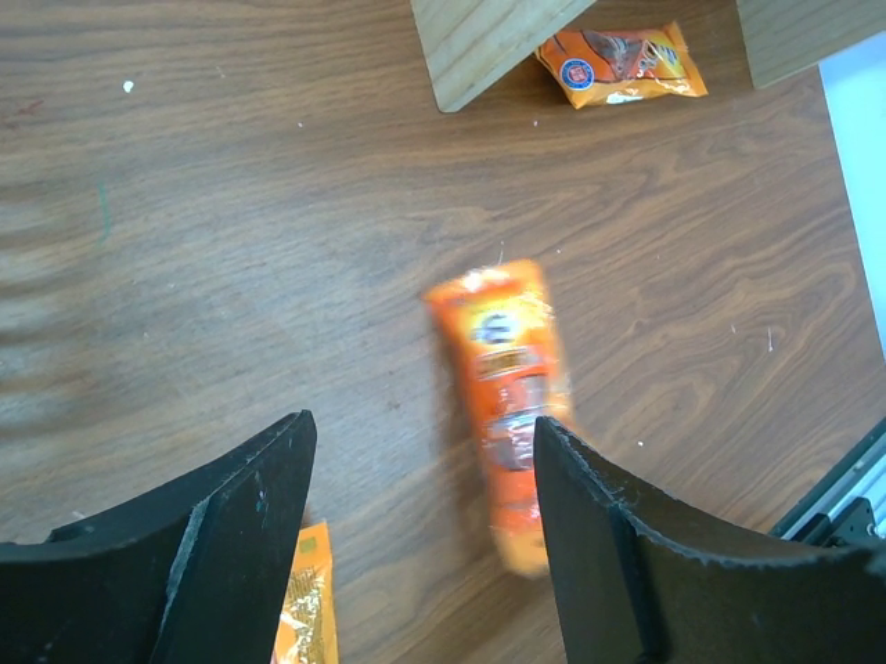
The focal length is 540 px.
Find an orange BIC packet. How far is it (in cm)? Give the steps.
Location: (601, 68)
Endpoints: (617, 33), (624, 101)
Apparent span = sqrt((624 - 617)^2 + (101 - 33)^2) = 68 px
True span ≈ 5.1 cm
Distance = focal length * true span / apparent span = 540 * 5.1 / 68 = 40.5 cm
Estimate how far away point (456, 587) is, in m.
0.356
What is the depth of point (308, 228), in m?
0.317
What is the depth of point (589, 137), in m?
0.433
